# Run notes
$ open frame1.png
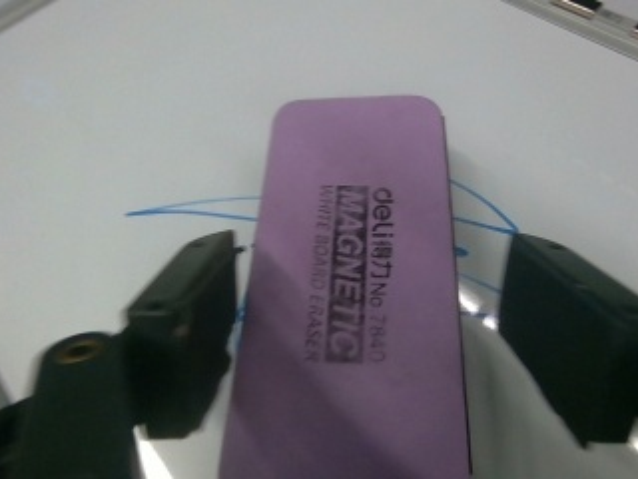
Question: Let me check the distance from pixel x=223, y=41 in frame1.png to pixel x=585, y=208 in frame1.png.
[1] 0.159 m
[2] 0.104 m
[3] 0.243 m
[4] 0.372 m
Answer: [1] 0.159 m

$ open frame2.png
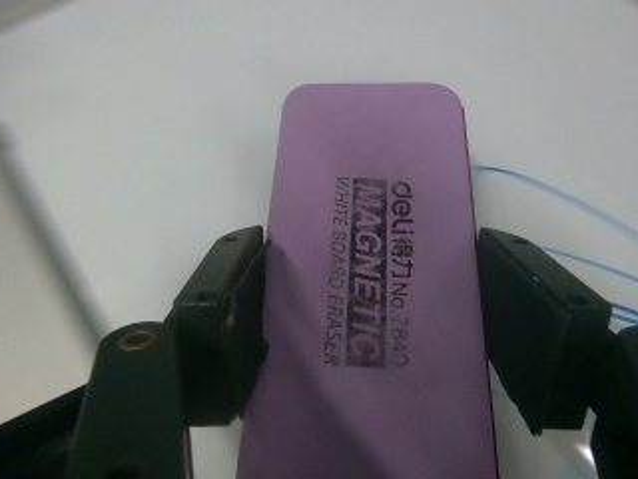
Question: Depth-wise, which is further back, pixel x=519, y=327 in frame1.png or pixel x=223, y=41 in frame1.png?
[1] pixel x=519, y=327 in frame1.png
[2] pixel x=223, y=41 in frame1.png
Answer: [2] pixel x=223, y=41 in frame1.png

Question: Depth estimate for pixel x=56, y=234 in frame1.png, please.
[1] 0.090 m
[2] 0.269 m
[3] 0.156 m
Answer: [3] 0.156 m

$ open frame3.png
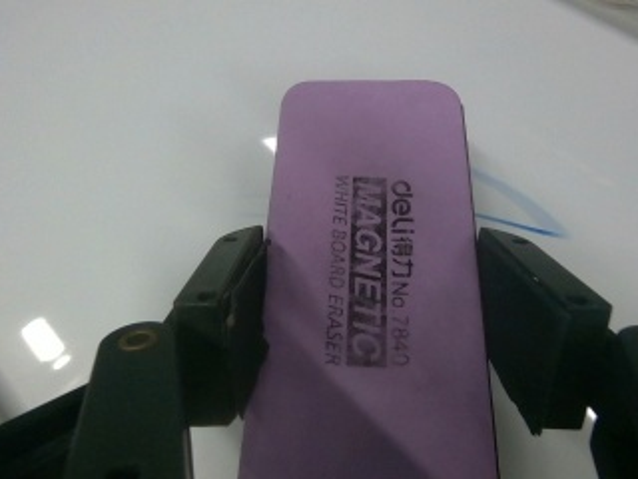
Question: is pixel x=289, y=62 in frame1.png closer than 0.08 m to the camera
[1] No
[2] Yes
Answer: [1] No

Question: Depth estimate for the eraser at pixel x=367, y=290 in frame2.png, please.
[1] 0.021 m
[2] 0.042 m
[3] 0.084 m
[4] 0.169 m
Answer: [3] 0.084 m

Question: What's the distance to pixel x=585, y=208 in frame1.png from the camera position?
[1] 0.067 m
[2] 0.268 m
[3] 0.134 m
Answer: [3] 0.134 m

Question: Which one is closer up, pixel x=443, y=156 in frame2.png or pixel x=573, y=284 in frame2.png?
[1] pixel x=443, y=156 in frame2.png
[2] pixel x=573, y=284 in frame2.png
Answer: [2] pixel x=573, y=284 in frame2.png

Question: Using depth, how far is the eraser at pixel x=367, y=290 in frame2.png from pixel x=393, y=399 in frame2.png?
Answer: 0.020 m

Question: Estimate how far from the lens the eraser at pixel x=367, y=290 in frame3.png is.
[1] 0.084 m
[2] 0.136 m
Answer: [1] 0.084 m

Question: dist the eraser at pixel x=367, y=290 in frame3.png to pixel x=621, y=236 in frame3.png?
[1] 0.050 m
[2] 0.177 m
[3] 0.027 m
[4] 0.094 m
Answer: [4] 0.094 m

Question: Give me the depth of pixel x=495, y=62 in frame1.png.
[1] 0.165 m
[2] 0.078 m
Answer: [1] 0.165 m

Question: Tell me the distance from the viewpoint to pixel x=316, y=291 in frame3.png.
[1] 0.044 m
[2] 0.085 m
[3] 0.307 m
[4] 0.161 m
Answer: [2] 0.085 m

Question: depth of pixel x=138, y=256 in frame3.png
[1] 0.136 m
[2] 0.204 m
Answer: [1] 0.136 m

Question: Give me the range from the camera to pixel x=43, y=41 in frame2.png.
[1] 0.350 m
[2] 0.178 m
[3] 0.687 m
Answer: [2] 0.178 m

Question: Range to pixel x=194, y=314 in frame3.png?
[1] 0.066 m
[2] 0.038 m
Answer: [1] 0.066 m

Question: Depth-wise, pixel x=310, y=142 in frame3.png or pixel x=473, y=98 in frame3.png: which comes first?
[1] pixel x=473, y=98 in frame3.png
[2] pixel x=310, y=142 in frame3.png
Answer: [2] pixel x=310, y=142 in frame3.png

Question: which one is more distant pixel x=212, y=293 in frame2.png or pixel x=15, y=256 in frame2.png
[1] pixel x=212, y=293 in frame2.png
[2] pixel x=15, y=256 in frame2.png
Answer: [2] pixel x=15, y=256 in frame2.png

